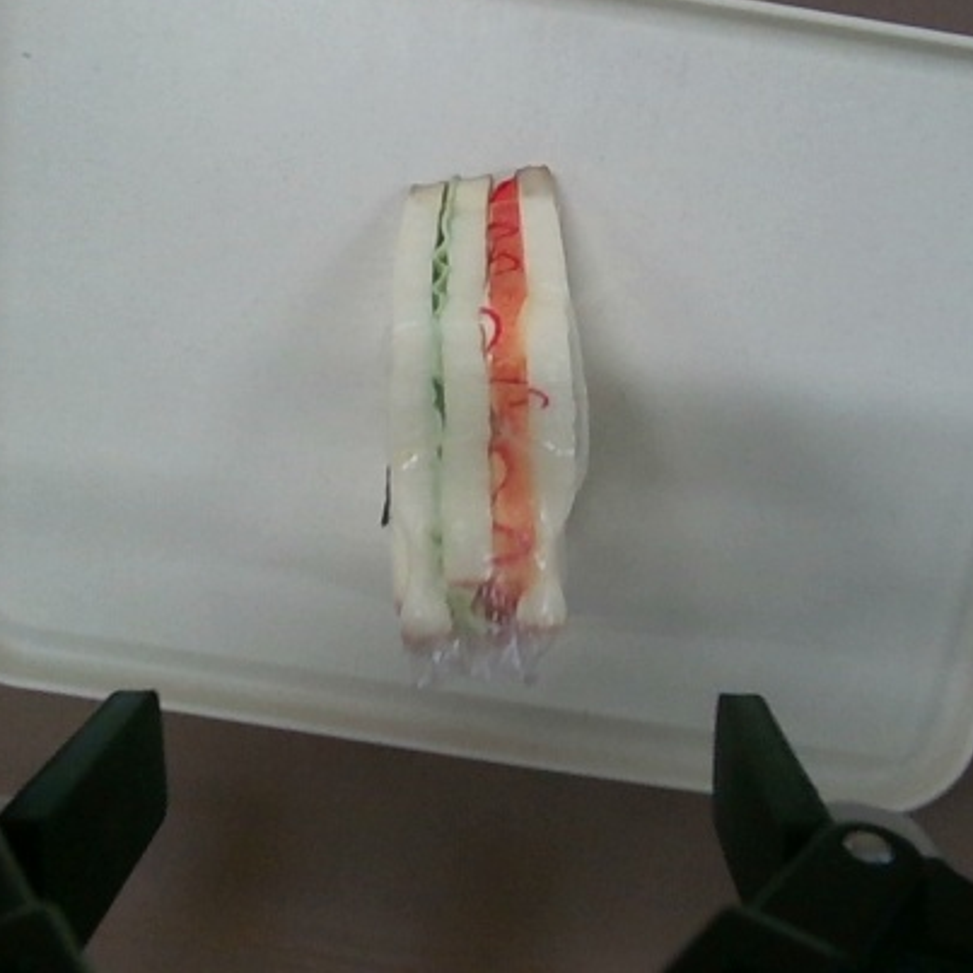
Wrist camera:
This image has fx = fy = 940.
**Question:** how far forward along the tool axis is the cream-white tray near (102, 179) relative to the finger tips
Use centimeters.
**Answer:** 16.0

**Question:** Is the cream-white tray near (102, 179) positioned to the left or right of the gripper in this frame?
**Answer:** left

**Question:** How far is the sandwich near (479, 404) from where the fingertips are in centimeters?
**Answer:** 10.1

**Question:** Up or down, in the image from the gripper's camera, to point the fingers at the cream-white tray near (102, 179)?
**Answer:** up

